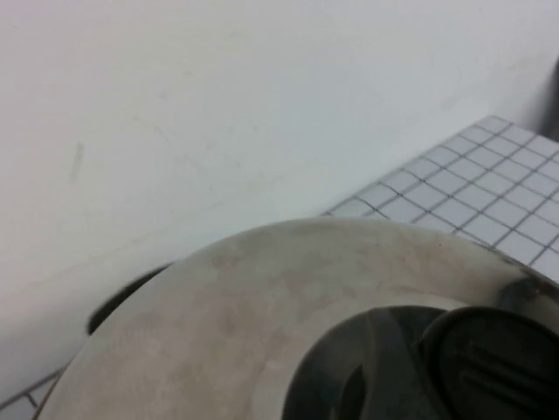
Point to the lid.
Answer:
(262, 297)

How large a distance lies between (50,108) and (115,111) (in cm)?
4.5

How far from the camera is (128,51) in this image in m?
0.336

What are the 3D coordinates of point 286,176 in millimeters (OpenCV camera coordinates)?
(10, -41, 529)

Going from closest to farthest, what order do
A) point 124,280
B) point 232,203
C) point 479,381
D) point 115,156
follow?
point 479,381, point 115,156, point 124,280, point 232,203

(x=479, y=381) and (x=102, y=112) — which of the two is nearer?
(x=479, y=381)

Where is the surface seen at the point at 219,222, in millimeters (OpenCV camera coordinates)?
(-52, 5, 488)

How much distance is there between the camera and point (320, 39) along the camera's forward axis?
18.33 inches

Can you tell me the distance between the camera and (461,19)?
62.3 cm

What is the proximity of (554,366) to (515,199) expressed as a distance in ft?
2.089

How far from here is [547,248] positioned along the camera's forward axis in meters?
0.592

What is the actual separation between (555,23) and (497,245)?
45.5cm

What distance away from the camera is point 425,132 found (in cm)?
70.2

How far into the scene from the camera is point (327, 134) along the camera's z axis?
546 mm

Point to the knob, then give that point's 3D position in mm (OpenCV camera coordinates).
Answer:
(498, 359), at (38, 24, 91)

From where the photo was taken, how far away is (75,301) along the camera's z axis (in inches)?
15.93

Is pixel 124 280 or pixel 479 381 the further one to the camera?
pixel 124 280

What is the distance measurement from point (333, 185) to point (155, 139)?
10.35 inches

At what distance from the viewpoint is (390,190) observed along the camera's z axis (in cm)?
66.1
